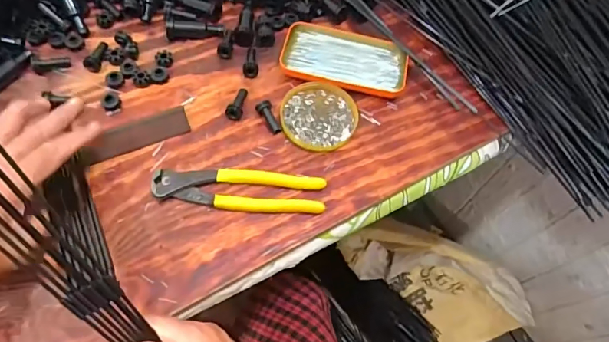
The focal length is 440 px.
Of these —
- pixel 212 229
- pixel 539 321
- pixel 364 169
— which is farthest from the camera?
pixel 539 321

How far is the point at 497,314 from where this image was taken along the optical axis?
108.6cm

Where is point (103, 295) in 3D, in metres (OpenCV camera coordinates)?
(-0.138, 0.086, 0.302)

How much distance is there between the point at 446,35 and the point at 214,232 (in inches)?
14.58

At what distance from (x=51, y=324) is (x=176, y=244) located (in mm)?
118

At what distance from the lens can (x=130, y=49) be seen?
1.627 ft

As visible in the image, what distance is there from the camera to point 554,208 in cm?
88.5

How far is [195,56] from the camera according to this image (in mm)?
515

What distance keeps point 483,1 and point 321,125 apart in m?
0.259

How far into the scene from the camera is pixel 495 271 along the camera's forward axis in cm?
107.4

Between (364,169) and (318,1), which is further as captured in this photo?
(318,1)

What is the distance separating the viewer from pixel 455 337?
3.637 ft

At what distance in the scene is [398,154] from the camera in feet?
1.560

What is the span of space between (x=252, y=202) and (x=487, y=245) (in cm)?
90.5

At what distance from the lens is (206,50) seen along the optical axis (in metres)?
0.521

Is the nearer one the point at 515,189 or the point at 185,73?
the point at 185,73

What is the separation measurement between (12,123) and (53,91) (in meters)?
0.103

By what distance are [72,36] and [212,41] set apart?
0.157 meters

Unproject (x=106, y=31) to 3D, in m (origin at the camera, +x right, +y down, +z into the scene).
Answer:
(-0.237, -0.166, 0.526)

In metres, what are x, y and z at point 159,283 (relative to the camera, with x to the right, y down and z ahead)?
(-0.128, 0.100, 0.390)

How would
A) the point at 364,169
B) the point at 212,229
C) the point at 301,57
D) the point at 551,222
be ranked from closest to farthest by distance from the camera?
the point at 212,229 → the point at 364,169 → the point at 301,57 → the point at 551,222

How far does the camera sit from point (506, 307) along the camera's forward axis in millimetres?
1051

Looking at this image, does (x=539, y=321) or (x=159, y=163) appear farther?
(x=539, y=321)
